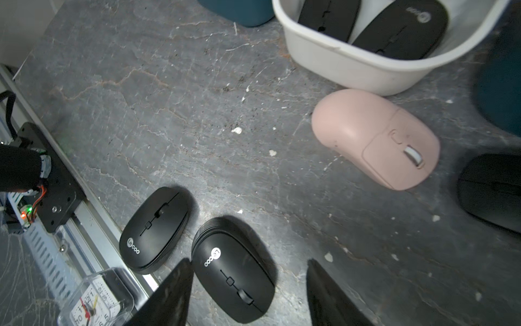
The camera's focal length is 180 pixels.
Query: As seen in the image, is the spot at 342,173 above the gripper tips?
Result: Yes.
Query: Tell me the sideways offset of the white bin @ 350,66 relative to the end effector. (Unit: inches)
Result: Right: 3.3 inches.
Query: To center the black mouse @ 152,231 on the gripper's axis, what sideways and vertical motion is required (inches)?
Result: Left: 4.3 inches / down: 2.5 inches.
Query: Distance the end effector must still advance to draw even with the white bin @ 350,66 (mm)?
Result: 110 millimetres.
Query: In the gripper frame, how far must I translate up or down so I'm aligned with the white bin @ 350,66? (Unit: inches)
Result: Up: 3.4 inches.
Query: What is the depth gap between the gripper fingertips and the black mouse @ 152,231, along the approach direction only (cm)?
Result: 8.5 centimetres.
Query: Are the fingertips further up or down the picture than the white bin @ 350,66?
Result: Down.
